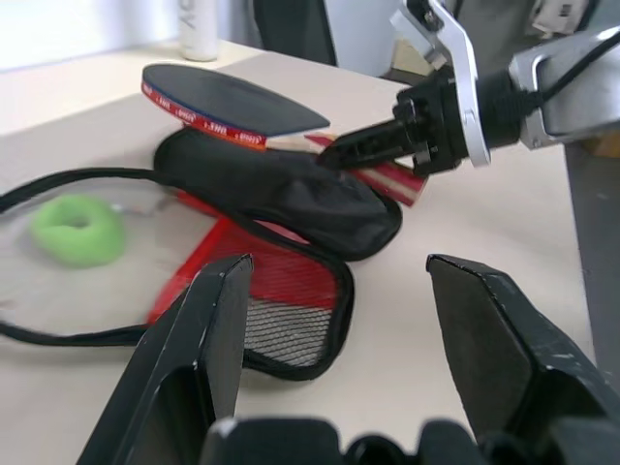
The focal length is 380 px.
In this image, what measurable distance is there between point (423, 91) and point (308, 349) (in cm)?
18.1

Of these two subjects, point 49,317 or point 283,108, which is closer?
point 49,317

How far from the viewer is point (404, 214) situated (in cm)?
37.1

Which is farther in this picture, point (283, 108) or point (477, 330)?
point (283, 108)

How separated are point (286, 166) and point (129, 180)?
0.150m

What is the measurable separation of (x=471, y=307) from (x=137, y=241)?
0.273 metres

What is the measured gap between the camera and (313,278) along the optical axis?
280 mm

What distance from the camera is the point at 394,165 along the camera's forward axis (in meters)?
0.302

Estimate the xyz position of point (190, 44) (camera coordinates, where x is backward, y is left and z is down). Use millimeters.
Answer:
(-704, 220, -354)

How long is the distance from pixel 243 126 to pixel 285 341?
14.9cm

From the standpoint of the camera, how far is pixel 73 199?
30.2 centimetres

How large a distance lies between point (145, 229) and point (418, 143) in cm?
21.9

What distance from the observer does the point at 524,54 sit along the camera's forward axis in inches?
8.92

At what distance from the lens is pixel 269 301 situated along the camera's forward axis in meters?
0.260

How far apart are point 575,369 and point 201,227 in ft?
0.957

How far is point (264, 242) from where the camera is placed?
0.982 ft

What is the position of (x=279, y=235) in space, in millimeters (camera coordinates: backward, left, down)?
(-301, 23, 1)

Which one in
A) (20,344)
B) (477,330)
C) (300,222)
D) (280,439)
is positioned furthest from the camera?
(300,222)

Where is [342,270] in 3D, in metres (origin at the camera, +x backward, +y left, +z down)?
(-0.283, -0.025, 0.027)

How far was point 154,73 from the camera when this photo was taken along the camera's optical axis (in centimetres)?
30.3

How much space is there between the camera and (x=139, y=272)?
10.67 inches

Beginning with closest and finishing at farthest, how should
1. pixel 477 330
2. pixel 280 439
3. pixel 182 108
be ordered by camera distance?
pixel 280 439
pixel 477 330
pixel 182 108

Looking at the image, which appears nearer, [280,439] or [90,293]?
[280,439]
